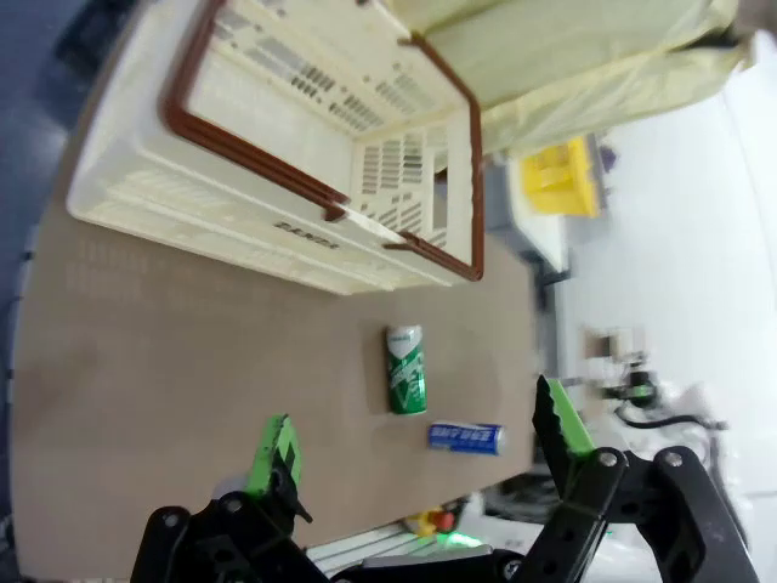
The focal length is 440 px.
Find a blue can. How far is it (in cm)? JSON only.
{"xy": [468, 435], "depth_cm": 69.6}
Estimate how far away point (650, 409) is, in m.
0.922
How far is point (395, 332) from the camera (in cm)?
64.8
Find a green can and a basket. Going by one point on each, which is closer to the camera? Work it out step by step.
Green can: pixel (407, 368), depth ≈ 63.6 cm
Basket: pixel (220, 219), depth ≈ 32.3 cm
Depths: 32.3 < 63.6
Closer to the camera: basket
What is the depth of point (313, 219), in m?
0.313
